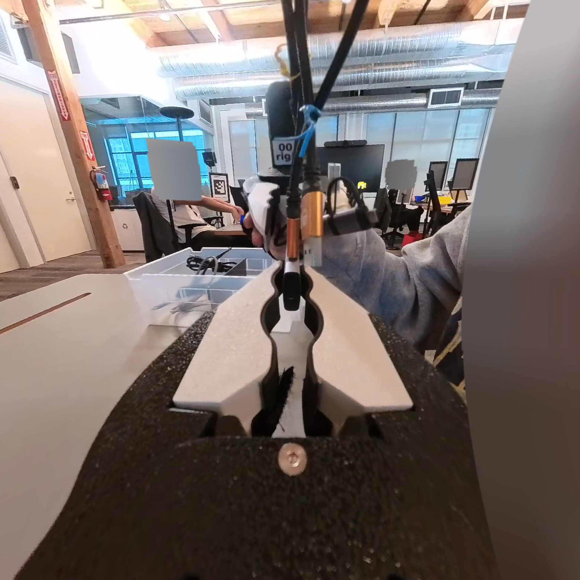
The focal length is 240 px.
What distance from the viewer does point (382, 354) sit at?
0.256 ft

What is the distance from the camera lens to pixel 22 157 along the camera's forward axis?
338.9 centimetres

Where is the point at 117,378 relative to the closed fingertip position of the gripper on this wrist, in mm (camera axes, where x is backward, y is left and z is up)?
(-165, 225, -130)

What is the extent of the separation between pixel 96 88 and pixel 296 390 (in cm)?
562.5

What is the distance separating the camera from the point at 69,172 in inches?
159.26

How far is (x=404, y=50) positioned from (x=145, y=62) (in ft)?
13.147

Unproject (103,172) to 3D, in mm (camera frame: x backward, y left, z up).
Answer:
(-3013, 2310, 1457)

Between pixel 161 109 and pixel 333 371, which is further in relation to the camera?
pixel 161 109

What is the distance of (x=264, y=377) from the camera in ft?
0.232

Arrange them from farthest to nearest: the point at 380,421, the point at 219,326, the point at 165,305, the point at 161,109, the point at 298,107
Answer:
1. the point at 161,109
2. the point at 165,305
3. the point at 298,107
4. the point at 219,326
5. the point at 380,421

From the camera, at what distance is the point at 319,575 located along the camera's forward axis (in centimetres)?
3.7

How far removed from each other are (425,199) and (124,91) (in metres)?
5.045

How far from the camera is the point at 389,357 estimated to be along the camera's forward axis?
0.077 meters

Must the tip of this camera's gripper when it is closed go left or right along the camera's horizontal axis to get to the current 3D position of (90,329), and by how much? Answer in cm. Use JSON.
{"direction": "left", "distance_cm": 35.8}

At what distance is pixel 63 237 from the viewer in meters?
3.967

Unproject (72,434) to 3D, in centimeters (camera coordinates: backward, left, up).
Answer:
(-24.3, 21.8, -14.4)

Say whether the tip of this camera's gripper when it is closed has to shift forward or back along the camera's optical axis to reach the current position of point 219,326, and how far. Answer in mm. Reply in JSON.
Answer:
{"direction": "back", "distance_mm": 64}

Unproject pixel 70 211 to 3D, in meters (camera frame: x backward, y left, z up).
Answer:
(-4.075, 3.670, 1.323)

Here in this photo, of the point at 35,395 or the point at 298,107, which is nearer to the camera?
the point at 298,107

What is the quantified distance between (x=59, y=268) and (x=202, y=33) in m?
4.384

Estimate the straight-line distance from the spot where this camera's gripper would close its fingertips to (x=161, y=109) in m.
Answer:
3.907

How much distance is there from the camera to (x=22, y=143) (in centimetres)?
338.6

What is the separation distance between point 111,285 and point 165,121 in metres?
5.689

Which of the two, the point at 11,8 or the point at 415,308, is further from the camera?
the point at 11,8

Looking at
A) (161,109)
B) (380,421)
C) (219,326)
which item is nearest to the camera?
(380,421)

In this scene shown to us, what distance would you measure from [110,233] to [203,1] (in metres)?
3.152

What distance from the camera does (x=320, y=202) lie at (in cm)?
11.2
